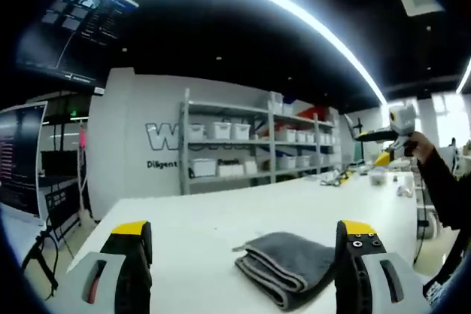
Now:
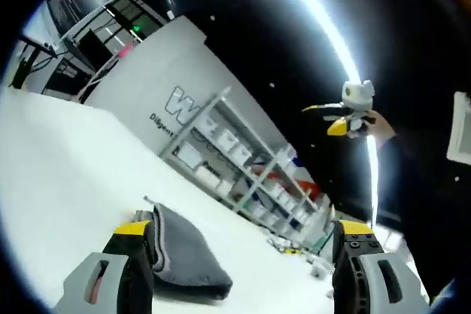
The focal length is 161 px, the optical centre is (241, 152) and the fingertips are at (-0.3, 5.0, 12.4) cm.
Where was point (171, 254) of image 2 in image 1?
[296, 271]
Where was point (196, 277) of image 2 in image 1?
[319, 268]
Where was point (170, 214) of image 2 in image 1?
[261, 242]
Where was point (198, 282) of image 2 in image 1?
[323, 271]
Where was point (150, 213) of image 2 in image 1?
[247, 256]
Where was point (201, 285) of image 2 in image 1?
[326, 271]
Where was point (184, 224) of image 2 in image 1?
[275, 238]
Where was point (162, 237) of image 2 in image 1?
[277, 266]
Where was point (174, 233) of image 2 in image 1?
[279, 254]
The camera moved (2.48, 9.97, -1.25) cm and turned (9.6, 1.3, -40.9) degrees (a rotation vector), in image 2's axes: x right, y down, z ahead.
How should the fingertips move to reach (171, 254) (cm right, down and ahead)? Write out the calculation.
In image 1: (296, 271)
Lens distortion: too large to triangulate
Depth by eye ≈ 18.3 cm
Right of the camera ≈ -10.2 cm
Down from the camera ≈ 14.8 cm
Offset = (right, down, depth) - fingertips = (-10.2, 14.8, 18.3) - (-0.3, 5.0, 12.4) = (-9.9, 9.8, 5.9) cm
Between the fingers? no
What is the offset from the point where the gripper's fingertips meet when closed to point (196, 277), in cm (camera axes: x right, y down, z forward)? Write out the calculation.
In image 1: (319, 268)
Lens distortion: too large to triangulate
Depth by eye ≈ 17.4 cm
Right of the camera ≈ -6.5 cm
Down from the camera ≈ 18.2 cm
Offset = (right, down, depth) - fingertips = (-6.5, 18.2, 17.4) - (-0.3, 5.0, 12.4) = (-6.2, 13.2, 5.0) cm
Between the fingers? no
